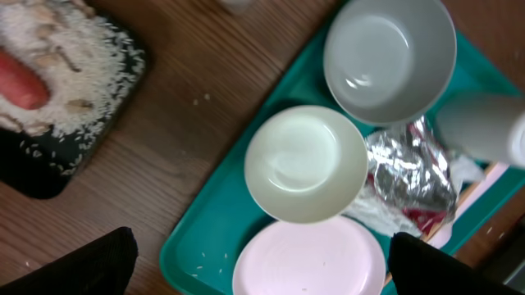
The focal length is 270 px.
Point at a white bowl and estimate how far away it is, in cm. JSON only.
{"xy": [307, 161], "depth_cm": 29.7}
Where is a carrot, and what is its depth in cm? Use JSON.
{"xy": [22, 87], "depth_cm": 23.7}
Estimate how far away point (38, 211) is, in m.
0.300
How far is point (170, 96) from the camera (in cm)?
27.8
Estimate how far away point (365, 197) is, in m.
0.297
